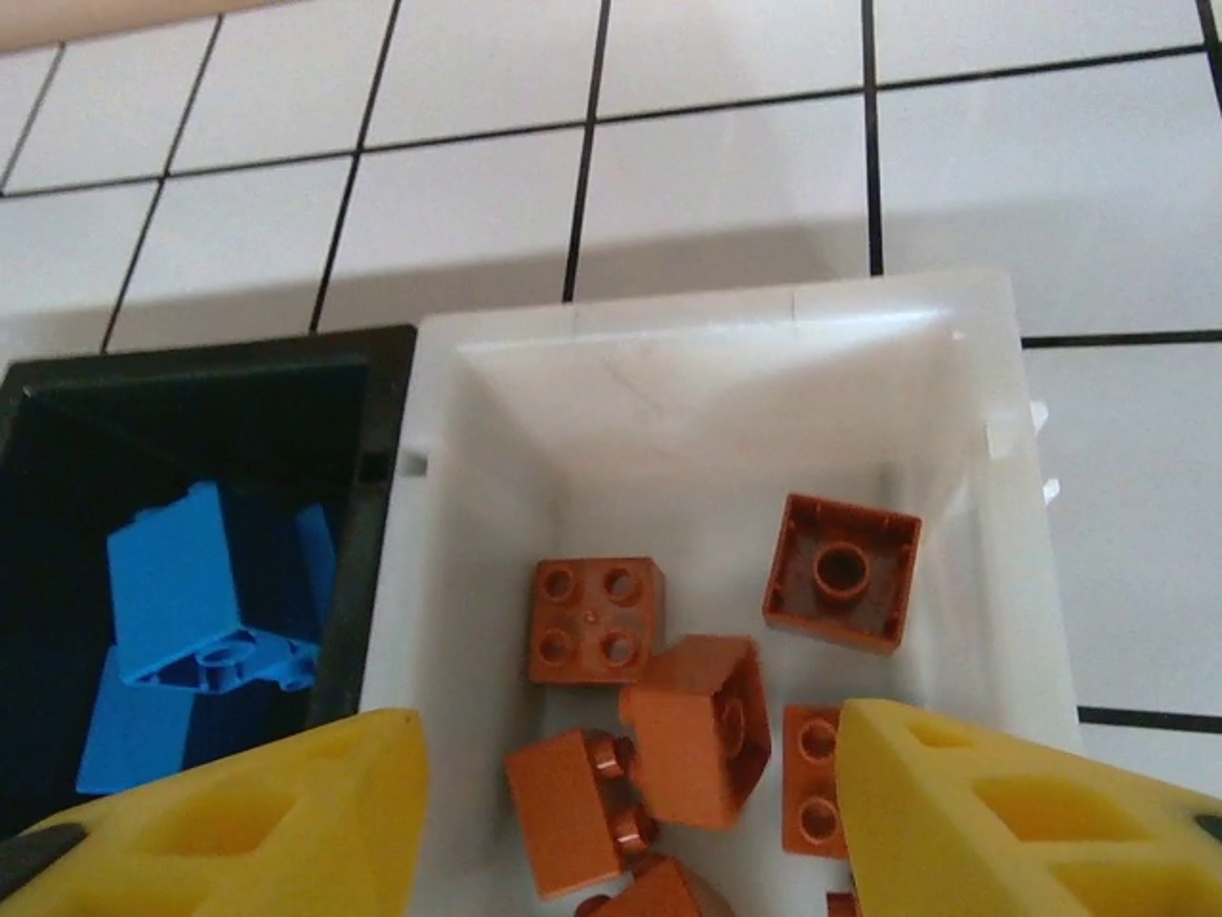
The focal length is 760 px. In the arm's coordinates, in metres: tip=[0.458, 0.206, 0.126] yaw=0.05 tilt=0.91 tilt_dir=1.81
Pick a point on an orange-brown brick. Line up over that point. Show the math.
Orange-brown brick: at (694, 711)
Where the gripper would land: (713, 769)
Gap right in the picture ≈ -0.001 m
Gap up in the picture ≈ 0.011 m
Picture right, in the arm's axes = (cos(yaw), sin(yaw)) = (cos(0.05), sin(0.05)) = (0.999, 0.050)
Picture up, in the arm's axes = (-sin(yaw), cos(yaw)) = (-0.050, 0.999)
Move = gap right × picture right + gap up × picture up = -0.001 × (0.999, 0.050) + 0.011 × (-0.050, 0.999) = (-0.002, 0.011) m
Target = tip + move = (0.458, 0.206) + (-0.002, 0.011) = (0.456, 0.217) m
Distance to move = √((-0.002)² + 0.011²) = 0.011 m
Already lined up (within 0.02 m)? 0.011 < 0.02, so yes
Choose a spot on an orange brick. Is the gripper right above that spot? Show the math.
Orange brick: at (583, 822)
Where the gripper would land: (713, 769)
Gap right in the picture ≈ -0.030 m
Gap up in the picture ≈ -0.011 m
Picture right, in the arm's axes = (cos(yaw), sin(yaw)) = (cos(0.05), sin(0.05)) = (0.999, 0.050)
Picture up, in the arm's axes = (-sin(yaw), cos(yaw)) = (-0.050, 0.999)
Move = gap right × picture right + gap up × picture up = -0.030 × (0.999, 0.050) + (-0.011) × (-0.050, 0.999) = (-0.029, -0.012) m
Target = tip + move = (0.458, 0.206) + (-0.029, -0.012) = (0.429, 0.194) m
Distance to move = √((-0.029)² + (-0.012)²) = 0.031 m
Lined up (within 0.02 m)? 0.031 ≥ 0.02, so no
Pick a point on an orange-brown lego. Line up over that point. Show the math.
Orange-brown lego: at (842, 562)
Where the gripper would land: (713, 769)
Gap right in the picture ≈ 0.033 m
Gap up in the picture ≈ 0.046 m
Picture right, in the arm's axes = (cos(yaw), sin(yaw)) = (cos(0.05), sin(0.05)) = (0.999, 0.050)
Picture up, in the arm's axes = (-sin(yaw), cos(yaw)) = (-0.050, 0.999)
Move = gap right × picture right + gap up × picture up = 0.033 × (0.999, 0.050) + 0.046 × (-0.050, 0.999) = (0.031, 0.048) m
Target = tip + move = (0.458, 0.206) + (0.031, 0.048) = (0.489, 0.254) m
Distance to move = √(0.031² + 0.048²) = 0.057 m
Already lined up (within 0.02 m)? 0.057 ≥ 0.02, so no
